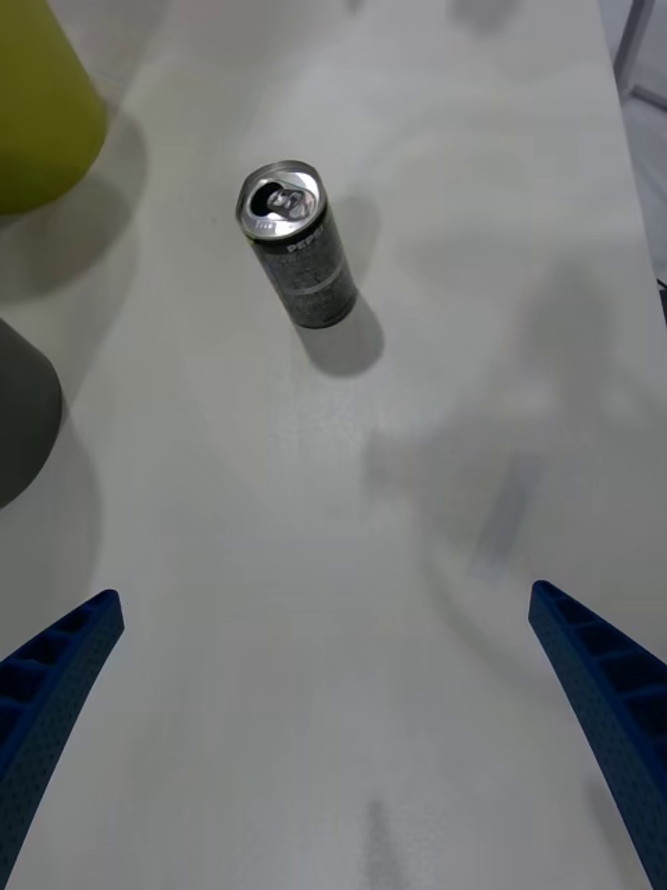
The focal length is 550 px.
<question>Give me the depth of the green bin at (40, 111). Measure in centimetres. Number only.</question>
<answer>43.1</answer>
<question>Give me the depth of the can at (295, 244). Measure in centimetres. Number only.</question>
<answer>30.1</answer>
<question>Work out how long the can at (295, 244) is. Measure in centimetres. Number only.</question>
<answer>11.2</answer>
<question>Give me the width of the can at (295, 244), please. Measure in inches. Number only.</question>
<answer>2.0</answer>
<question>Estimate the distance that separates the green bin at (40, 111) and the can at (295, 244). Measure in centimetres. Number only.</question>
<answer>29.3</answer>
